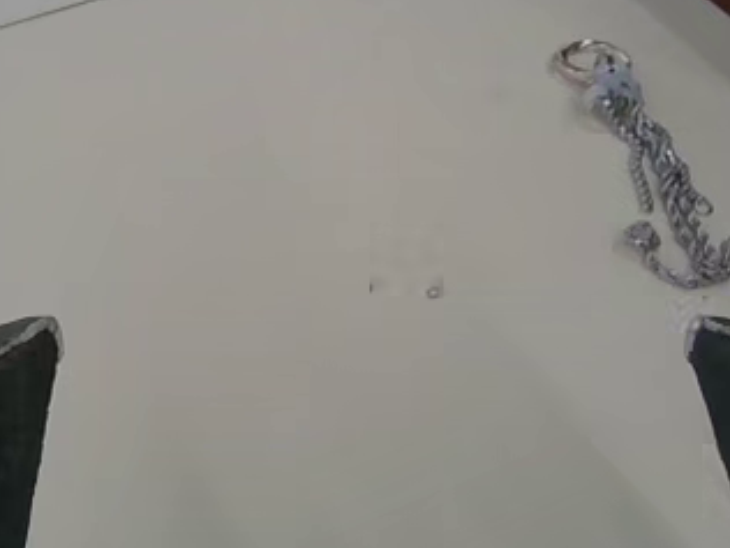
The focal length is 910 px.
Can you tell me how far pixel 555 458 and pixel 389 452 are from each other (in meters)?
0.03

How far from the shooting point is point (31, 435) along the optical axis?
0.299 ft

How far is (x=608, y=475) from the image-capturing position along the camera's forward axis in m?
0.18

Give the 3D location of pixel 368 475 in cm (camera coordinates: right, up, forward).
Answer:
(0.0, -3.9, 17.8)

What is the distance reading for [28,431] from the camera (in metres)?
0.09

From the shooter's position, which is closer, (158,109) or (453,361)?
(453,361)

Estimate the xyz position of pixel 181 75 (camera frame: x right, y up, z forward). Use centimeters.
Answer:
(-5.3, 5.7, 25.7)

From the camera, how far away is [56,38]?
0.884ft

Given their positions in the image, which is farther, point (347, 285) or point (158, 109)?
point (158, 109)

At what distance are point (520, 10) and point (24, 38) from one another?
15.1 cm

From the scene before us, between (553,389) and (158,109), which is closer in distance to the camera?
(553,389)

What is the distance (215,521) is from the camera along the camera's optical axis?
0.17 metres

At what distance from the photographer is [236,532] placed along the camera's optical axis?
0.546 ft

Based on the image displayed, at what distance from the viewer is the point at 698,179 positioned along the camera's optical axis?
232 mm

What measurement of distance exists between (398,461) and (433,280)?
0.05m

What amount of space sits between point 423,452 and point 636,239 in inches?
2.94

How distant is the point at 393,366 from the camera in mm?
195

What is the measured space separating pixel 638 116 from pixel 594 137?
0.01 meters

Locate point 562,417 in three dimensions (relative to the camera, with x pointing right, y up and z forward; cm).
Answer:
(4.0, -2.9, 18.8)

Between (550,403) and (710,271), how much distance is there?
0.171 ft

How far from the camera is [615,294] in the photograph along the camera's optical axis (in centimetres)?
20.7
